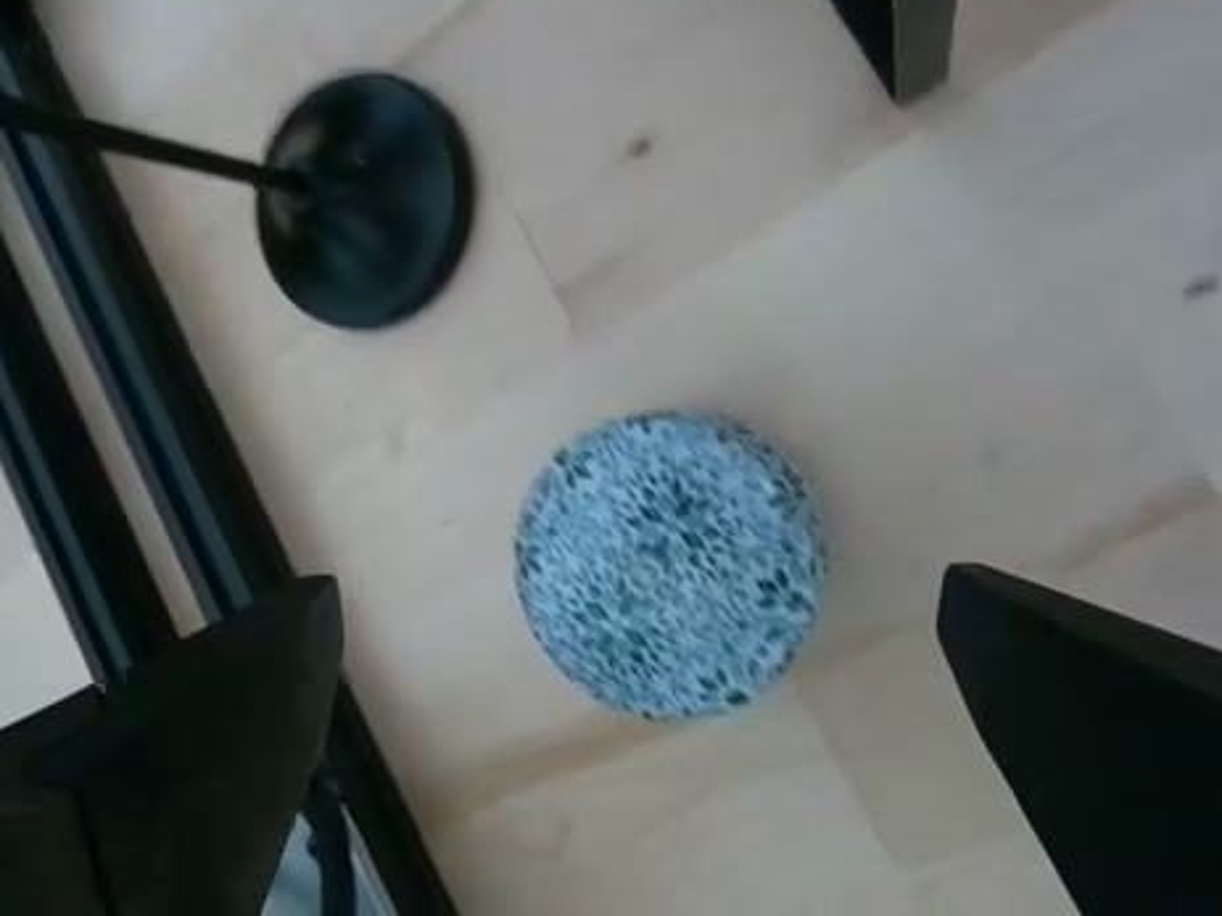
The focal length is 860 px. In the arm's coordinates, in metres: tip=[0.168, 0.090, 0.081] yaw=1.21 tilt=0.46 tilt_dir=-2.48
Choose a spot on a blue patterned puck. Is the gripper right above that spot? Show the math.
Blue patterned puck: at (669, 566)
Going straight down, the gripper lands at: (741, 506)
Error right in the picture ≈ -0.015 m
Error up in the picture ≈ -0.013 m
Picture right, in the arm's axes = (cos(yaw), sin(yaw)) = (cos(1.21), sin(1.21)) = (0.353, 0.936)
Picture up, in the arm's axes = (-sin(yaw), cos(yaw)) = (-0.936, 0.353)
Move = error right × picture right + error up × picture up = -0.015 × (0.353, 0.936) + (-0.013) × (-0.936, 0.353) = (0.007, -0.019) m
Target = tip + move = (0.168, 0.090) + (0.007, -0.019) = (0.175, 0.071) m
Distance to move = √(0.007² + (-0.019)²) = 0.02025 m
Lined up (within 0.02 m)? 0.02025 ≥ 0.02, so no
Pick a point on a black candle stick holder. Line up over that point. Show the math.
Black candle stick holder: at (365, 199)
Going straight down, the gripper lands at: (741, 506)
Error right in the picture ≈ -0.112 m
Error up in the picture ≈ 0.073 m
Picture right, in the arm's axes = (cos(yaw), sin(yaw)) = (cos(1.21), sin(1.21)) = (0.353, 0.936)
Picture up, in the arm's axes = (-sin(yaw), cos(yaw)) = (-0.936, 0.353)
Move = error right × picture right + error up × picture up = -0.112 × (0.353, 0.936) + 0.073 × (-0.936, 0.353) = (-0.108, -0.079) m
Target = tip + move = (0.168, 0.090) + (-0.108, -0.079) = (0.060, 0.011) m
Distance to move = √((-0.108)² + (-0.079)²) = 0.134 m
Lined up already (within 0.02 m)? 0.134 ≥ 0.02, so no
